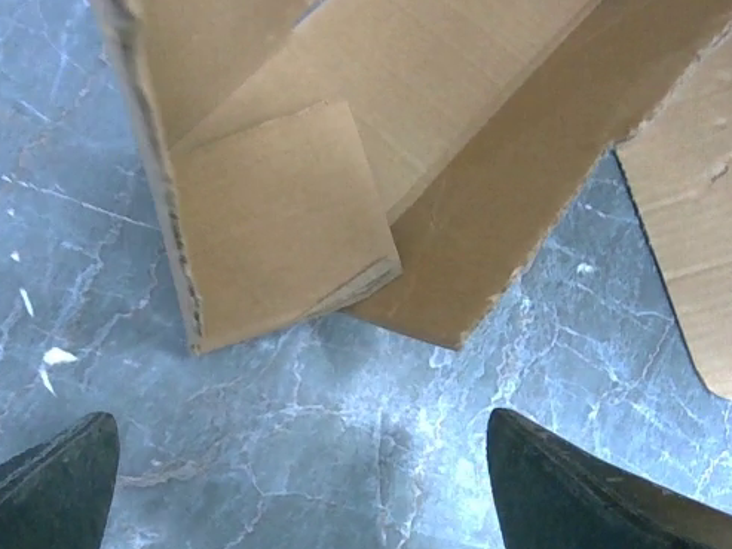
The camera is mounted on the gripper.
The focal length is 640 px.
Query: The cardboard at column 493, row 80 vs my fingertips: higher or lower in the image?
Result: In the image, the cardboard at column 493, row 80 appears higher than the fingertips.
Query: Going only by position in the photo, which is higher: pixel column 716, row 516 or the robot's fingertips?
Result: The robot's fingertips are higher in the photo.
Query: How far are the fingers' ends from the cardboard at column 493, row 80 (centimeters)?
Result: I estimate 12.7 cm.
